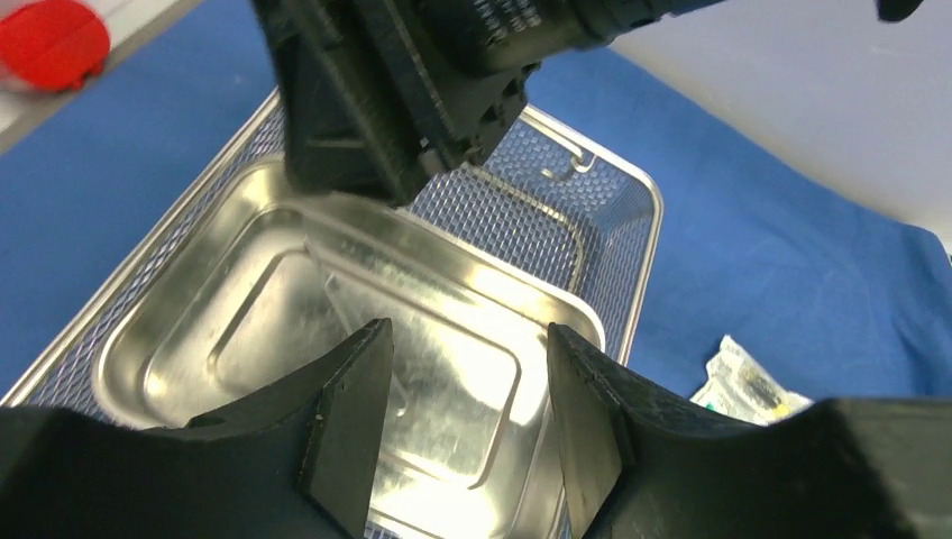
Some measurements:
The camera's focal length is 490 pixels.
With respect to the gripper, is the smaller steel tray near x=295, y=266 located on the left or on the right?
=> left
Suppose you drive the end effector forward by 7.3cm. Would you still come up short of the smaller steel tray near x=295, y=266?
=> yep
